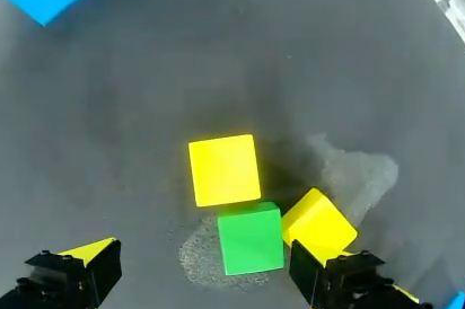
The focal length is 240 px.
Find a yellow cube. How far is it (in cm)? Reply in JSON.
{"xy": [225, 173], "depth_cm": 10.4}
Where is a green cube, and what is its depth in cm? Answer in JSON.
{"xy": [249, 229], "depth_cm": 10.1}
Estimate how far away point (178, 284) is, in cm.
13.0
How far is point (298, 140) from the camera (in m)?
0.129
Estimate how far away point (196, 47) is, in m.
0.137
